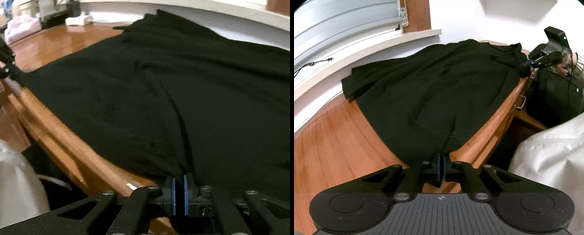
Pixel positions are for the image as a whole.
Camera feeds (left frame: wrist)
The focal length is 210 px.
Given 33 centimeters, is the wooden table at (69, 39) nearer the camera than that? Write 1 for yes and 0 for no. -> 0
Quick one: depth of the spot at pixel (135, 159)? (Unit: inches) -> Estimated at 8.6 inches.
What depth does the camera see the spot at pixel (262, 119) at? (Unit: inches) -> Somewhere near 9.9 inches.
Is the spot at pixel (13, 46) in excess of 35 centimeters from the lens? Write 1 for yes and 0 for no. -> 1
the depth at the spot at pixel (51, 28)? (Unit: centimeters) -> Close to 79.8 centimeters.
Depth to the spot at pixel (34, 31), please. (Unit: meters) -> Maybe 0.762 meters.
